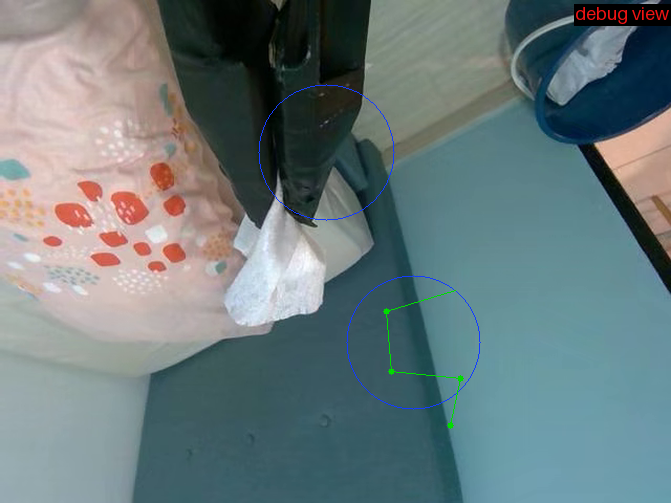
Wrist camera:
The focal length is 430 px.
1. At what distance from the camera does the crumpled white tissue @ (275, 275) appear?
4.0 inches
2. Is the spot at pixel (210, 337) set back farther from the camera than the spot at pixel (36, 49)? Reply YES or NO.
YES
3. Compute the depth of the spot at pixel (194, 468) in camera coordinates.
38.9 inches
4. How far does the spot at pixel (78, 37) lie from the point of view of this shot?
14.5 inches
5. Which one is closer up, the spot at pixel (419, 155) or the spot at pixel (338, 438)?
the spot at pixel (338, 438)
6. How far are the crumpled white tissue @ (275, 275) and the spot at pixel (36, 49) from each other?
15.6 inches
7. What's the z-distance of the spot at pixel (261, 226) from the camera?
3.8 inches
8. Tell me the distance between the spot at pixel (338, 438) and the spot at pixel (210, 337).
12.0 inches
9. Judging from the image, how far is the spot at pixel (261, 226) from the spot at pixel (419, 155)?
43.8 inches
